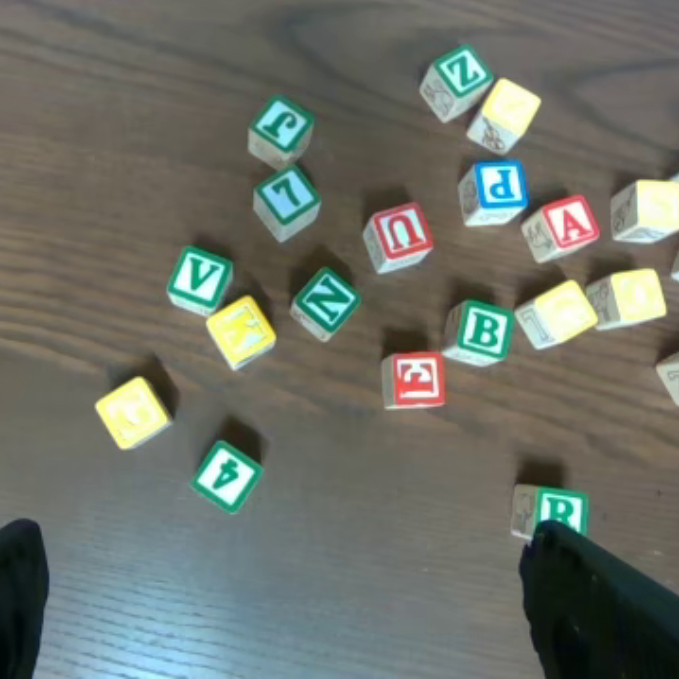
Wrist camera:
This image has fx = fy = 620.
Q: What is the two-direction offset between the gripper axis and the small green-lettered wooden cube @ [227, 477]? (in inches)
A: Left 1.1 inches / down 5.6 inches.
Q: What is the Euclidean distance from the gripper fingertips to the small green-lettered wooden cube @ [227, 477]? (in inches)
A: 9.7 inches.
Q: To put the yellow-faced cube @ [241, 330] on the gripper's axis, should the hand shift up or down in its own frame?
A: Down.
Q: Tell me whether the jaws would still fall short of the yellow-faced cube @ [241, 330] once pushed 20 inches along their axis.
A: No.
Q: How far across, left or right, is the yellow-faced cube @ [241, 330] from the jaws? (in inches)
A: Left 0.9 inches.
